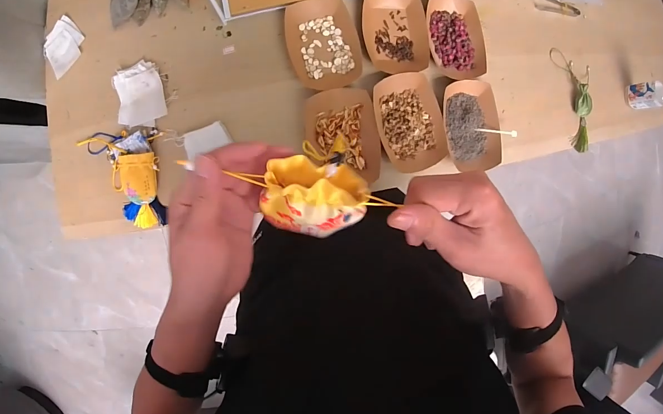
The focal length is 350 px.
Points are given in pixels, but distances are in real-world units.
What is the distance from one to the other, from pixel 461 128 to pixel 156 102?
0.562 m

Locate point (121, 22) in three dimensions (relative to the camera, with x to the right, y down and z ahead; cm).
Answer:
(-40.3, -35.4, 50.4)

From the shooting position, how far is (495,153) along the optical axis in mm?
609

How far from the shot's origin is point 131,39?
52.8cm

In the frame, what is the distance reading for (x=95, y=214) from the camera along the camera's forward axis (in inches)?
22.74

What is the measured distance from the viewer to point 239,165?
22.1cm

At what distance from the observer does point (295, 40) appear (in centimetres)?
55.5

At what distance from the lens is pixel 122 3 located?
0.451 m

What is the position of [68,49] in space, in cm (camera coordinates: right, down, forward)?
(-54.1, -31.6, 50.0)

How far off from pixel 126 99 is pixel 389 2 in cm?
53.5

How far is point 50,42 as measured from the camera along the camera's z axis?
0.490 meters

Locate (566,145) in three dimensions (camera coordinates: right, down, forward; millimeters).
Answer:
(569, -126, 671)

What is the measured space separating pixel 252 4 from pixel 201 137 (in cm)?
26.0

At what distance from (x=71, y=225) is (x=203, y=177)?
60.2cm

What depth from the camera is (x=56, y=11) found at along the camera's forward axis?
19.15 inches

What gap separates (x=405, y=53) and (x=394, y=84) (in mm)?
71

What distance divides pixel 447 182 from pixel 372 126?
0.378m

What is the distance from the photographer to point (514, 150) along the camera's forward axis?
65.0cm
